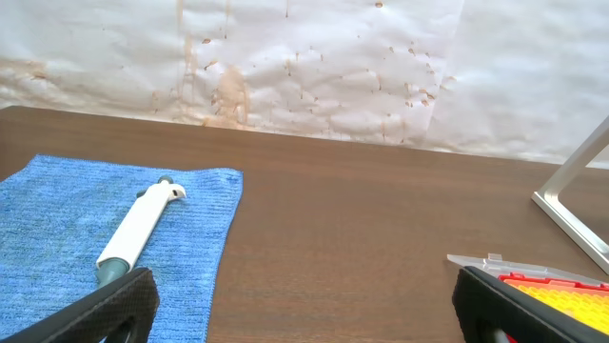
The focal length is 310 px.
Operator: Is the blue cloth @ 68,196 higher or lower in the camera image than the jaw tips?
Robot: higher
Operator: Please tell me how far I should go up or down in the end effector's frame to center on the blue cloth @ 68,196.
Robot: 11.8 centimetres down
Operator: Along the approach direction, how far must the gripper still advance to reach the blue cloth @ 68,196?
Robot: 23.0 centimetres
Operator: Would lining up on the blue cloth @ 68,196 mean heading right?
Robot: no
